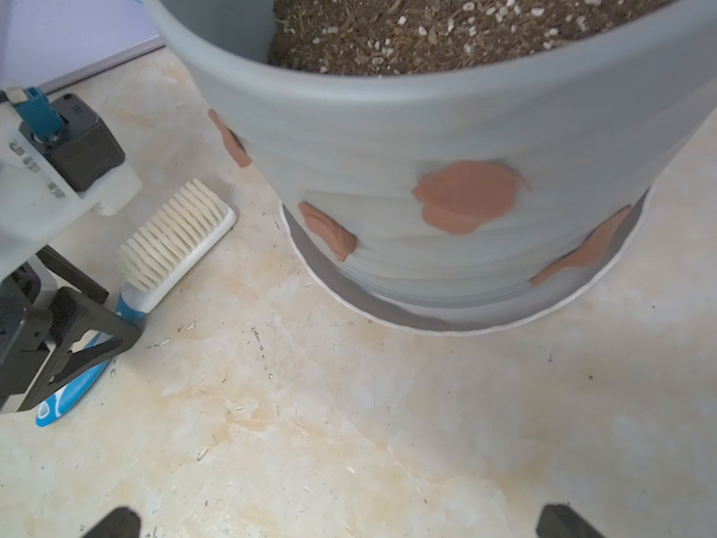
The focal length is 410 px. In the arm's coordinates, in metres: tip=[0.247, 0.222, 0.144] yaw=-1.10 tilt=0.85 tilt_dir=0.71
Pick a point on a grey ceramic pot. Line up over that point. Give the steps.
Grey ceramic pot: pixel (390, 147)
Going straight down, the gripper lands at: (403, 471)
Offset right in the picture: about 0.019 m (measured in the arm's xy plane; from this camera angle, the point appears left of the landing spot)
Offset up in the picture: about 0.068 m
Picture right, in the arm's axes = (cos(yaw), sin(yaw)) = (cos(-1.10), sin(-1.10)) = (0.454, -0.891)
Picture up, in the arm's axes = (-sin(yaw), cos(yaw)) = (0.891, 0.454)
Move = offset right * picture right + offset up * picture up = 0.019 * (0.454, -0.891) + 0.068 * (0.891, 0.454) = (0.069, 0.014) m
Goal = tip + move = (0.247, 0.222) + (0.069, 0.014) = (0.316, 0.236) m
Length of the move = sqrt(0.069^2 + 0.014^2) = 0.070 m
Lined up already (within 0.02 m)? 0.070 >= 0.02, so no
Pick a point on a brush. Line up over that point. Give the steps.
Brush: pixel (177, 235)
Going straight down, the gripper lands at: (403, 471)
Offset right in the picture: about -0.151 m
Offset up in the picture: about 0.140 m
Picture right, in the arm's axes = (cos(yaw), sin(yaw)) = (cos(-1.10), sin(-1.10)) = (0.454, -0.891)
Picture up, in the arm's axes = (-sin(yaw), cos(yaw)) = (0.891, 0.454)
Move = offset right * picture right + offset up * picture up = -0.151 * (0.454, -0.891) + 0.140 * (0.891, 0.454) = (0.056, 0.198) m
Goal = tip + move = (0.247, 0.222) + (0.056, 0.198) = (0.303, 0.420) m
Length of the move = sqrt(0.056^2 + 0.198^2) = 0.206 m
Lined up already (within 0.02 m)? 0.206 >= 0.02, so no
